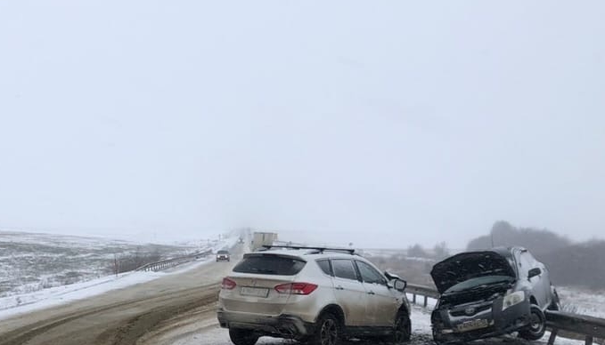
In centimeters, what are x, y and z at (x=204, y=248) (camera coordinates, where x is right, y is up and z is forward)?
(-1013, -788, 7171)

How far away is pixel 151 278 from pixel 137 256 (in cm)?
2042

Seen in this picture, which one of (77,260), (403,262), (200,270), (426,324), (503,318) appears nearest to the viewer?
(503,318)

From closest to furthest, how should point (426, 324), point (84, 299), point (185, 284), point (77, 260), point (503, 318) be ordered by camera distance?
point (503, 318) < point (426, 324) < point (84, 299) < point (185, 284) < point (77, 260)

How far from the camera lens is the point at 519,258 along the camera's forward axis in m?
13.4

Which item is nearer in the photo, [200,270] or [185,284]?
[185,284]

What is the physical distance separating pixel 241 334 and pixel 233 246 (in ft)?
200

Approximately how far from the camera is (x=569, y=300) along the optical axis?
39126mm

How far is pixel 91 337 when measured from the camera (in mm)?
12879

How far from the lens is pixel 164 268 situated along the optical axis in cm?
3946

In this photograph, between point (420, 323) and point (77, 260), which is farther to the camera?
point (77, 260)

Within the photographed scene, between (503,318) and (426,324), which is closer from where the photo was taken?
(503,318)

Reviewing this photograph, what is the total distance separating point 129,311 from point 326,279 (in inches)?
296

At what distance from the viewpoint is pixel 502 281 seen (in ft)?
42.5

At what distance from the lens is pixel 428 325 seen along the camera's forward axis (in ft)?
55.1

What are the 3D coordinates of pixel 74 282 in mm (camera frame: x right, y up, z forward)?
(-9754, -4716, 29341)

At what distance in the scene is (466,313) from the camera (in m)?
12.8

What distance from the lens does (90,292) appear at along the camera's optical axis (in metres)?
23.5

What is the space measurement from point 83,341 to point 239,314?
2.97 metres

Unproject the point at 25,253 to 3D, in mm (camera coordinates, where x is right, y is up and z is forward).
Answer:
(-19988, -5899, 49295)

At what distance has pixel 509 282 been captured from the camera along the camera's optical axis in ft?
42.2

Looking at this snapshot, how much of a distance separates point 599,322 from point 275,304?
534 centimetres

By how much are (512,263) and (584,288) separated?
40772 mm
